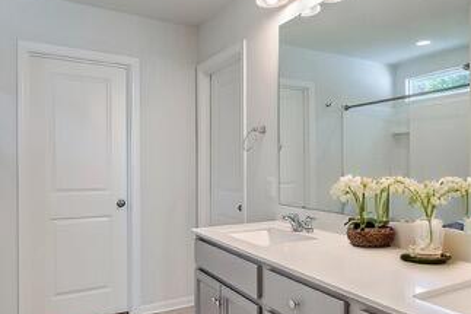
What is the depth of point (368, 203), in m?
1.694
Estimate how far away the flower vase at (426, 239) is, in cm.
138.4
